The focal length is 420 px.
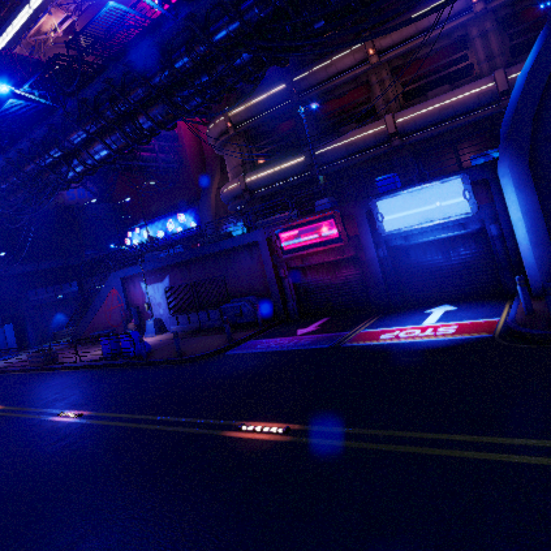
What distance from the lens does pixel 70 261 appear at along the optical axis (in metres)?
42.1

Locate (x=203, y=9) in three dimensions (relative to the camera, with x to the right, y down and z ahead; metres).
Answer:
(-2.54, -9.38, 13.63)

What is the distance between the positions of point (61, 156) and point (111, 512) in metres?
20.6

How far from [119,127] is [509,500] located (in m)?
19.5

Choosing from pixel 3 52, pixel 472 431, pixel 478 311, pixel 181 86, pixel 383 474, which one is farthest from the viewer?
pixel 3 52

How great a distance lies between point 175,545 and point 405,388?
222 inches

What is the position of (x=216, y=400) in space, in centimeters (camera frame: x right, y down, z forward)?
(-163, 327, 1139)

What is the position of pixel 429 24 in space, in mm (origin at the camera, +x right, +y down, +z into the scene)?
(7559, -12604, 20576)

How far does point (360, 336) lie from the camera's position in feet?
49.2

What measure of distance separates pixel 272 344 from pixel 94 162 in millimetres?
13621

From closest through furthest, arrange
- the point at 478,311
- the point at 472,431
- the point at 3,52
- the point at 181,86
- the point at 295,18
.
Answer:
1. the point at 472,431
2. the point at 295,18
3. the point at 478,311
4. the point at 181,86
5. the point at 3,52

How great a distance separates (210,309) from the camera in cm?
2383

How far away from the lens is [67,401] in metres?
14.8

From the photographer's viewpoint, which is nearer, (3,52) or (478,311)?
(478,311)

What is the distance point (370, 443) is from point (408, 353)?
495cm

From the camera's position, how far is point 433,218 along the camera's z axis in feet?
55.9

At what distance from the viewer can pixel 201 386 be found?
13.1 metres

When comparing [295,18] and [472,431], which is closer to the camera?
[472,431]

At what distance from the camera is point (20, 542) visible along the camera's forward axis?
650 cm

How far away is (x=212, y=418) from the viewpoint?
1010 centimetres

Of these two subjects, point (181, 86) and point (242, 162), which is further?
point (242, 162)

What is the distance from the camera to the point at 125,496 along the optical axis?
23.8ft

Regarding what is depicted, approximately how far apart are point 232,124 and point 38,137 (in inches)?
486
